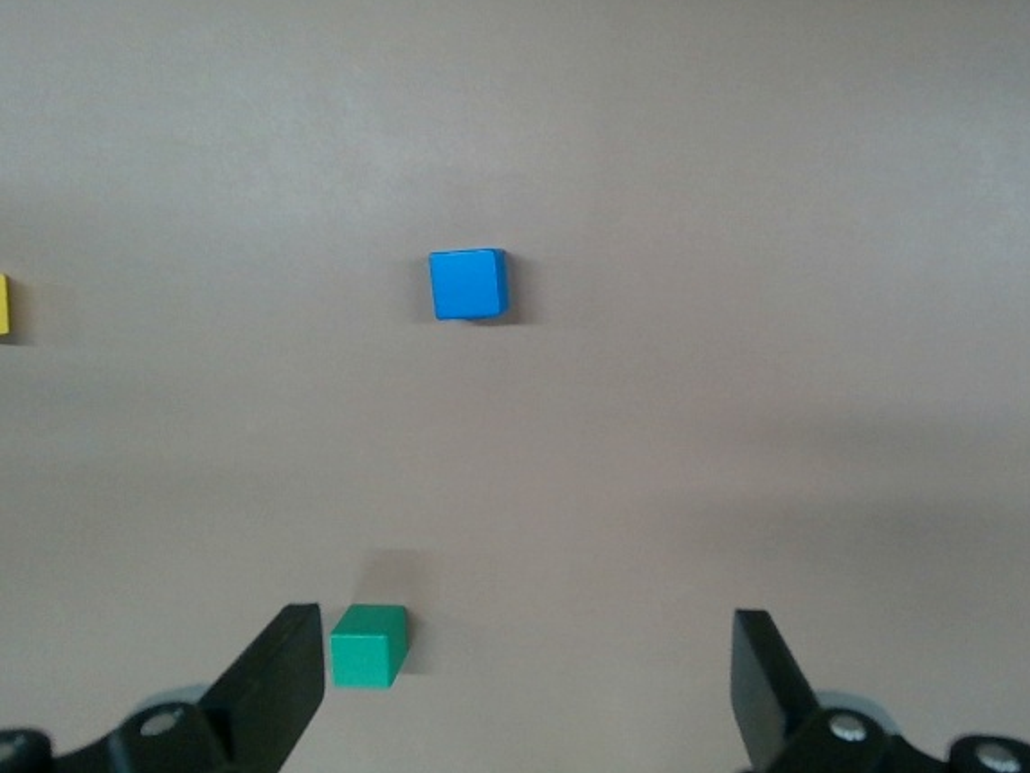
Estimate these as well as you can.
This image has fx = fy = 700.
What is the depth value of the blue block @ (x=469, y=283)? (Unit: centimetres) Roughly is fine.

51 cm.

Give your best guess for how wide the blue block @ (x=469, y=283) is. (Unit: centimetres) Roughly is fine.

6 cm.

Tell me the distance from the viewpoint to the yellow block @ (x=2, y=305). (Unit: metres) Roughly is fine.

0.57 m.

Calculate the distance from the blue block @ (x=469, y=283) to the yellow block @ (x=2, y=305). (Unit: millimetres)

405 mm.

